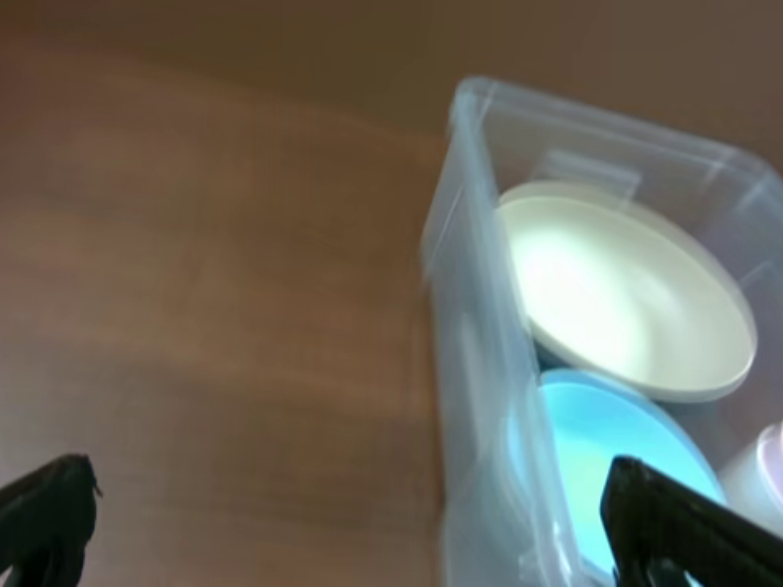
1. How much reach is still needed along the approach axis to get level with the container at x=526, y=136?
37.2 cm.
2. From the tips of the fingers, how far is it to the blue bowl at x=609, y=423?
26.7 cm.
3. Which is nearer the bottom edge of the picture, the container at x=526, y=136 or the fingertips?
The fingertips.
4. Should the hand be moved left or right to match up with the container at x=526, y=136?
Right.
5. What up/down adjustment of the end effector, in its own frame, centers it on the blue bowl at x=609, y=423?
Down by 13.2 cm.
